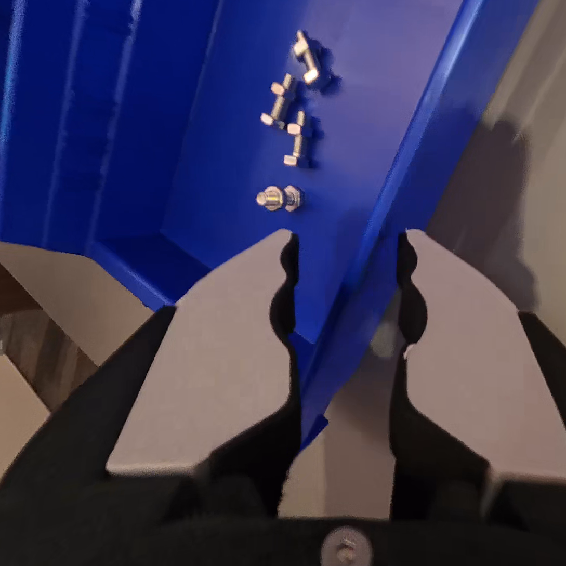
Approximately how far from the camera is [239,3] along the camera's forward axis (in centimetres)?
26.1

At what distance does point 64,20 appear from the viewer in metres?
0.229

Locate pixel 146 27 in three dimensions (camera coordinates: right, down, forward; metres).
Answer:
(-0.075, -0.148, 0.251)

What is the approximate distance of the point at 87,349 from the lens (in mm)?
429

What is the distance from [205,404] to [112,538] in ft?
0.072

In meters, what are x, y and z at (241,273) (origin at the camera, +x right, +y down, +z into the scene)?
(-0.009, -0.003, 0.107)

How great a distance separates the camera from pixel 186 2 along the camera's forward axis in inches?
10.14

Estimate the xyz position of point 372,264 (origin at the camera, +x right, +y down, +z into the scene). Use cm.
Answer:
(3.2, -0.7, 14.0)

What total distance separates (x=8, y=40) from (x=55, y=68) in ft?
0.441

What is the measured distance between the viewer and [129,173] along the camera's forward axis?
29.6 centimetres

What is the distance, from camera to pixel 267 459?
7.4cm

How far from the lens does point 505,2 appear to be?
0.117 meters

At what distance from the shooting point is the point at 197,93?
0.968ft

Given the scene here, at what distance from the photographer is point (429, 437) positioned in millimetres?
66
